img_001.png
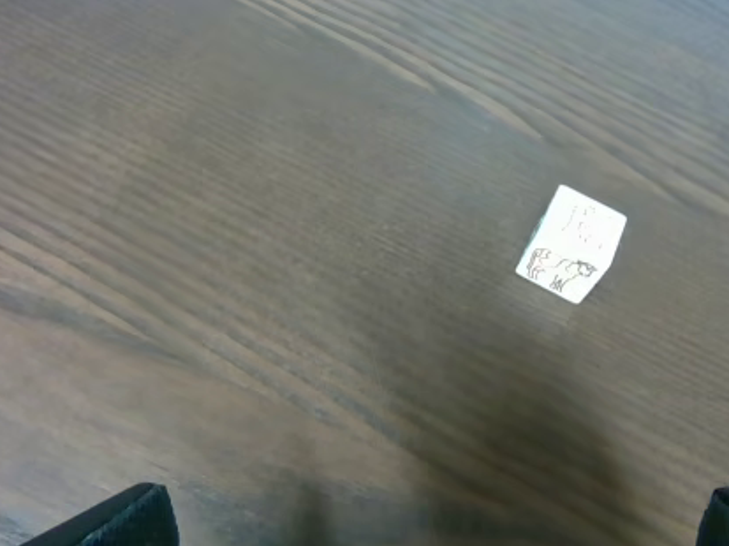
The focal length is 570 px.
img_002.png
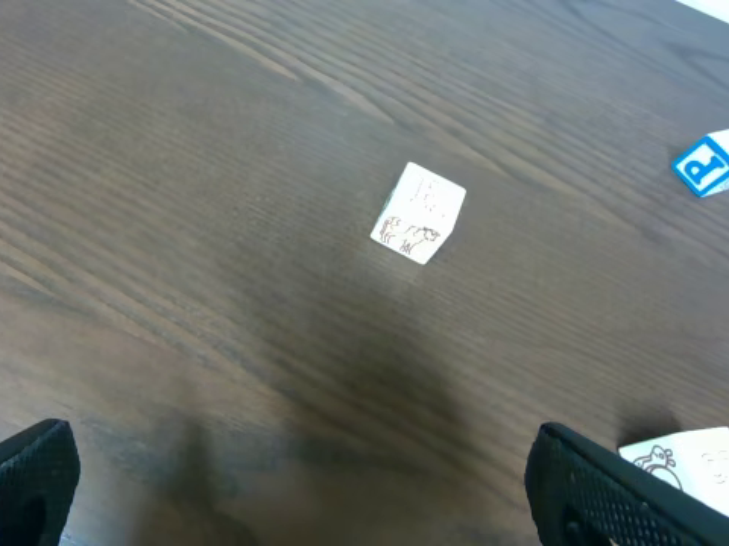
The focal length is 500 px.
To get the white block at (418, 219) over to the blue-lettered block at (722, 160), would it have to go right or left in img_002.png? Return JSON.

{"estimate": "right"}

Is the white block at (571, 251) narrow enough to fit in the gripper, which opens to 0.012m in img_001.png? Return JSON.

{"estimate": false}

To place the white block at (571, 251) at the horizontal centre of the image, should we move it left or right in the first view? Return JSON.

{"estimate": "left"}

